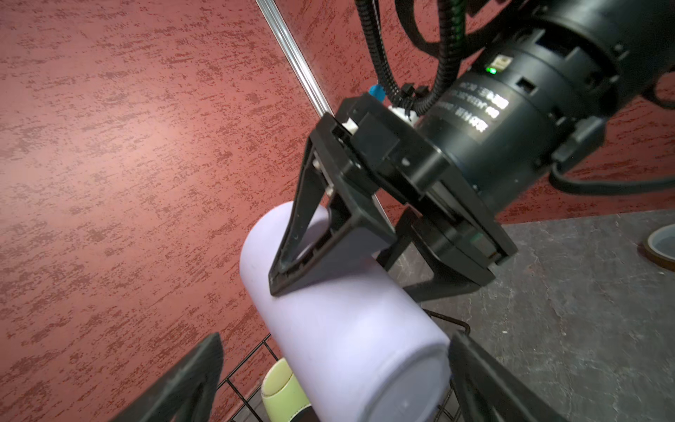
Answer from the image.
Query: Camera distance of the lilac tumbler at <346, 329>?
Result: ~3.9 inches
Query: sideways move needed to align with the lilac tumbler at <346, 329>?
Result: right 0.2 inches
